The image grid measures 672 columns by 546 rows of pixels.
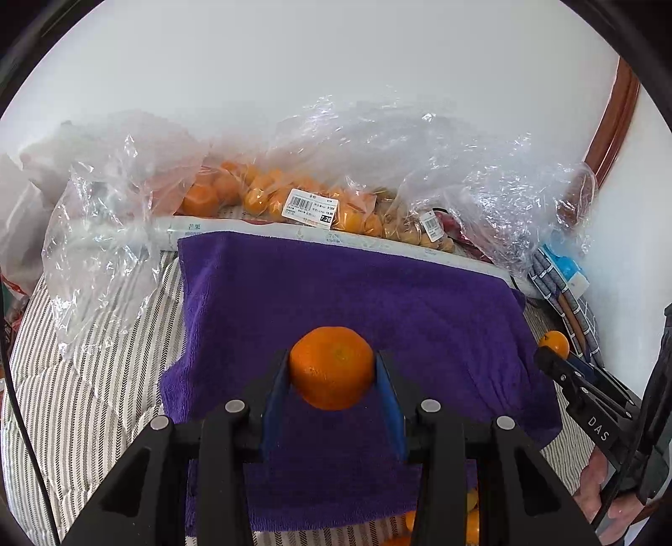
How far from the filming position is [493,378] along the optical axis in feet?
0.68

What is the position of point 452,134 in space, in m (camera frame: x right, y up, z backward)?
(0.167, 0.219, -0.283)

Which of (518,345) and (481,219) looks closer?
(518,345)

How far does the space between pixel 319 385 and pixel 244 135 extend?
30.5 cm

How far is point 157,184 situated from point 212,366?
0.17 metres

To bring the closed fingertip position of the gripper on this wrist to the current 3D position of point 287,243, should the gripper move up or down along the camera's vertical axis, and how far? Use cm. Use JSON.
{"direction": "up", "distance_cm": 7.4}

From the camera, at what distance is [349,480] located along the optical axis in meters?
0.14

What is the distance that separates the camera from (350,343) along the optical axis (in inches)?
4.29

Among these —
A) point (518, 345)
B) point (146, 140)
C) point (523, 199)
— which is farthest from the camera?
point (523, 199)

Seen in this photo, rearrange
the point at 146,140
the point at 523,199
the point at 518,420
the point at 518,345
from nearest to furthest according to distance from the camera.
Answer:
the point at 146,140 → the point at 518,420 → the point at 518,345 → the point at 523,199

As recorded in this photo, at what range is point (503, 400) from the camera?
0.19 m

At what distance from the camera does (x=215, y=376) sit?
0.14m

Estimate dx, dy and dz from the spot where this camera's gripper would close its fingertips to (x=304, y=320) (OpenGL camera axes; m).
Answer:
(-0.021, 0.011, -0.072)

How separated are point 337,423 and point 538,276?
14.87 inches

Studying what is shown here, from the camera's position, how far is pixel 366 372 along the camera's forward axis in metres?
0.10

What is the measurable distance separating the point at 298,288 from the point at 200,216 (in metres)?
0.13

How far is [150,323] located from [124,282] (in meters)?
0.06

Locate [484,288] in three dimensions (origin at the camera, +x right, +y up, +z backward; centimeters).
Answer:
(18.3, 0.3, -27.1)

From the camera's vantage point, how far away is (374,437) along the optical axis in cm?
15.9

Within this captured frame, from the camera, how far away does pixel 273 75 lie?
8.91 inches

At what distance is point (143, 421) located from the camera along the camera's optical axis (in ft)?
0.41

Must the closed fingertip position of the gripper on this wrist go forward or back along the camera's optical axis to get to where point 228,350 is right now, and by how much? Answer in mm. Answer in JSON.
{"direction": "forward", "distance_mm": 27}

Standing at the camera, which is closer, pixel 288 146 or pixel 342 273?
pixel 342 273

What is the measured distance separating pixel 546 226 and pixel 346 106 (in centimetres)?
30.4

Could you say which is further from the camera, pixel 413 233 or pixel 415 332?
pixel 413 233

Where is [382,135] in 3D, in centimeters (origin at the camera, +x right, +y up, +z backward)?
(6.4, 19.9, -28.4)

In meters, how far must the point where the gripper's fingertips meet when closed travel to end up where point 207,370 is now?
0.07
